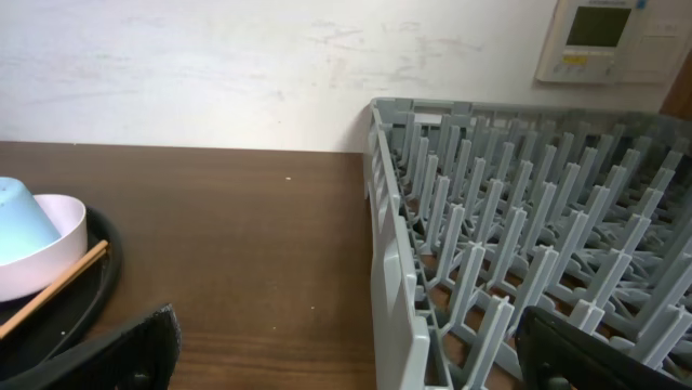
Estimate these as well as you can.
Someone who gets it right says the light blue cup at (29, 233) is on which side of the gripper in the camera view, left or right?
Left.

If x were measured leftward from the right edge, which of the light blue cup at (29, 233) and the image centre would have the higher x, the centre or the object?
The object.

